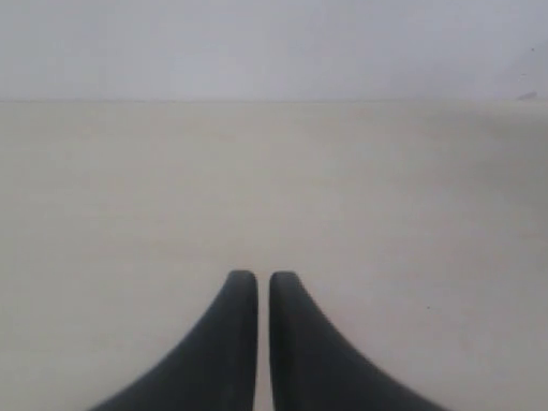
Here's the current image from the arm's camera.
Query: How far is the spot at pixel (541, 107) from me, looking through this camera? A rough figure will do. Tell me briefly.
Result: Roughly 54 centimeters from the viewpoint.
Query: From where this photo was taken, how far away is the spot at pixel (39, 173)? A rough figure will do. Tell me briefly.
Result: It's roughly 45 centimeters from the lens.
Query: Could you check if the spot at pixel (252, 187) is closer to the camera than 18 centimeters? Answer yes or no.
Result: no
